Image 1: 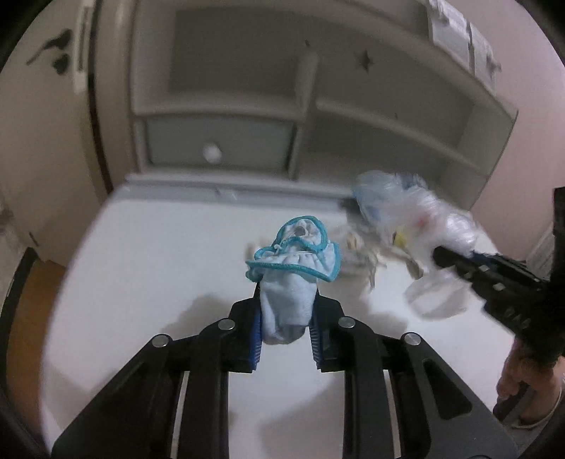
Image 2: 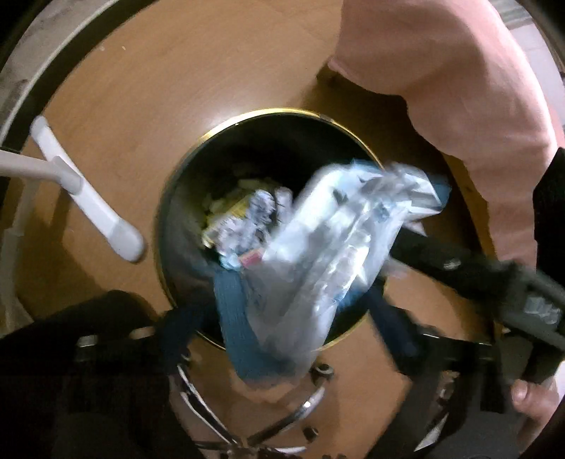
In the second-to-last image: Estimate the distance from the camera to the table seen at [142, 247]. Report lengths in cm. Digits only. 19.6
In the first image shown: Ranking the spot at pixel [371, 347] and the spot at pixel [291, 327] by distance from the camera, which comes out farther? spot at pixel [291, 327]
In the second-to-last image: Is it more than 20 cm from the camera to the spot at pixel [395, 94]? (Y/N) Y.
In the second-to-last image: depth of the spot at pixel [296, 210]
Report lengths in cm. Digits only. 28.8
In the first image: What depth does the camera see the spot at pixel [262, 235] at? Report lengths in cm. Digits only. 24.2
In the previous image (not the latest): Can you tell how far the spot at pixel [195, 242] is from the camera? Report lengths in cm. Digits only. 21.8
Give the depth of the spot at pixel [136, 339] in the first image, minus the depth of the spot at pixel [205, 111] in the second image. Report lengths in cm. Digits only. -10.2
